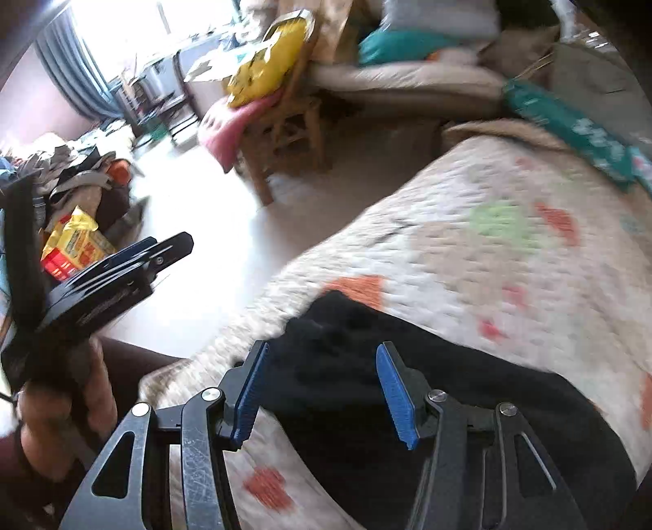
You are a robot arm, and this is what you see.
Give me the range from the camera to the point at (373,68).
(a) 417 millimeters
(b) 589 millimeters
a
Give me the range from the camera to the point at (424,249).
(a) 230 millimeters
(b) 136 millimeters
a
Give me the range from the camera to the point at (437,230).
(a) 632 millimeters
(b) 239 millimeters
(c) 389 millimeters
b
